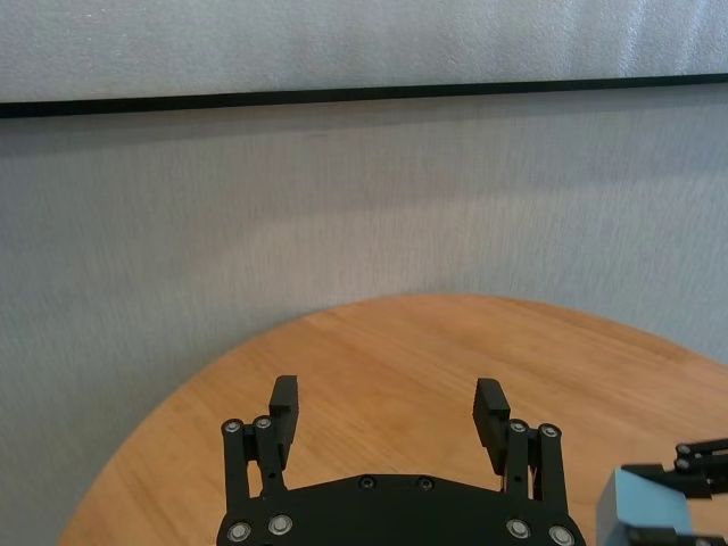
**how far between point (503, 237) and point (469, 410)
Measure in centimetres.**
27.7cm

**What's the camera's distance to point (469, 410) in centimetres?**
39.0cm

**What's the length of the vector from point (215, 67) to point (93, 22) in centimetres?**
8.9cm

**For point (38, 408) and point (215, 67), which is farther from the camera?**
Point (38, 408)

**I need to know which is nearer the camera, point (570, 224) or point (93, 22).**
Point (93, 22)

